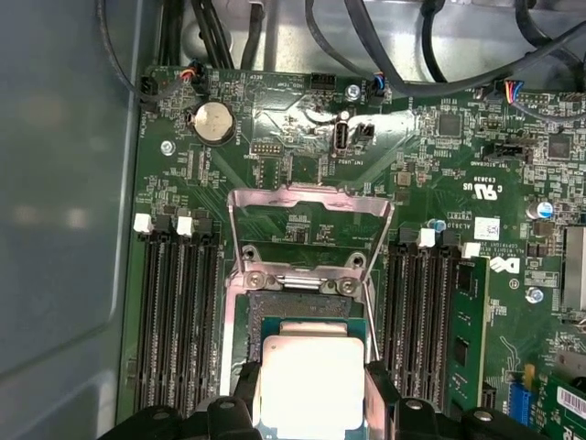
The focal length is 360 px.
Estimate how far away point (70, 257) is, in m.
0.14
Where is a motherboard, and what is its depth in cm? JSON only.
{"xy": [277, 178], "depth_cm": 18.9}
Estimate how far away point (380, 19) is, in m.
0.20
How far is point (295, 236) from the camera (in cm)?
18.8
